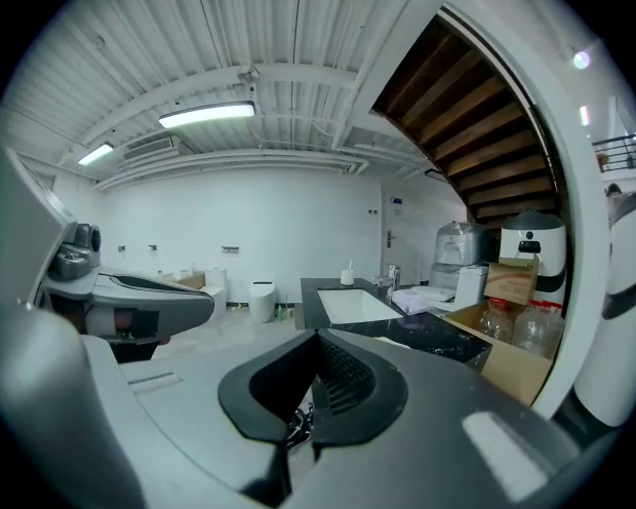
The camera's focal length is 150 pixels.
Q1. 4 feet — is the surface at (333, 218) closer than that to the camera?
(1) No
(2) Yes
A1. (1)

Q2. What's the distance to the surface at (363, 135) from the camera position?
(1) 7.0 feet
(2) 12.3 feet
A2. (1)

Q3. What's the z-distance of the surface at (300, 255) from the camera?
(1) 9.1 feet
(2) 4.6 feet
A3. (1)

